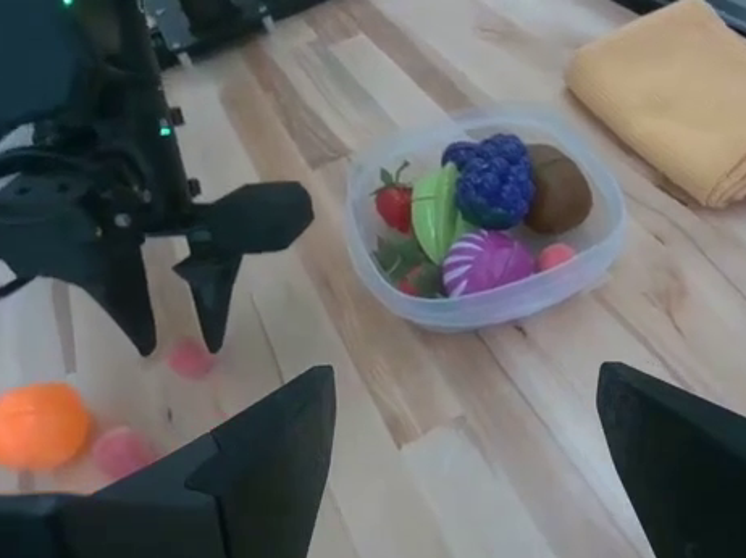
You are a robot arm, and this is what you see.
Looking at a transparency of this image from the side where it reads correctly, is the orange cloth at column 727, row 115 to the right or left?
right

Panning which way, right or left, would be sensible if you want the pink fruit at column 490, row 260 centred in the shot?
right

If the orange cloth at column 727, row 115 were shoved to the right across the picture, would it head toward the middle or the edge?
the edge

